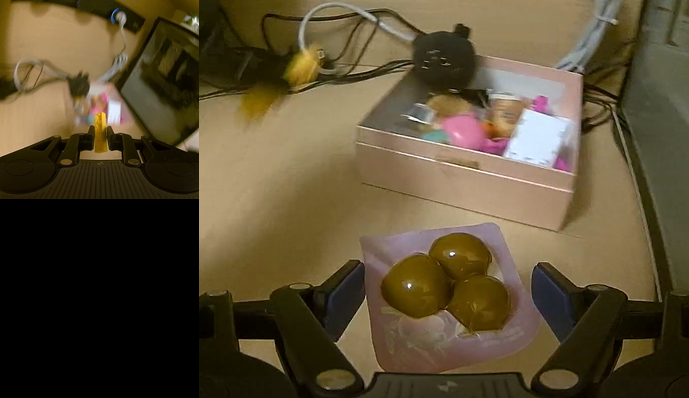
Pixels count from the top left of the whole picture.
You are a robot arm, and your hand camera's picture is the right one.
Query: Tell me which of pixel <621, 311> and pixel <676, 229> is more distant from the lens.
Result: pixel <676, 229>
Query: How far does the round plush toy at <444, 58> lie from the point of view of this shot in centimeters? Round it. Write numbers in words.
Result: thirty-seven centimetres
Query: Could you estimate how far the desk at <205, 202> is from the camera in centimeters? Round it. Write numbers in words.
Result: thirty-four centimetres
